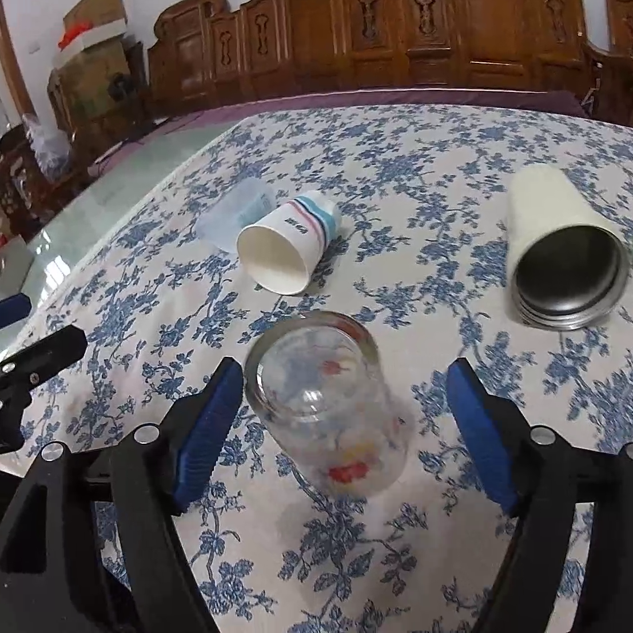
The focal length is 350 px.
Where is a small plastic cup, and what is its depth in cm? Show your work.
Position in the image: (246, 203)
Endpoints: (209, 242), (264, 182)
Size in the image = sqrt((264 - 209)**2 + (242 - 182)**2) = 81 px
Actual size ~ 8.8 cm
Distance = focal length * actual size / size in the image = 350 * 8.8 / 81 = 38.0 cm
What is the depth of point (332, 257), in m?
0.331
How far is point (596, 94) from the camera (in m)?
0.750
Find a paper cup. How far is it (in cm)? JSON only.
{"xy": [281, 249], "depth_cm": 28.0}
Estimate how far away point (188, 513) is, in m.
0.171
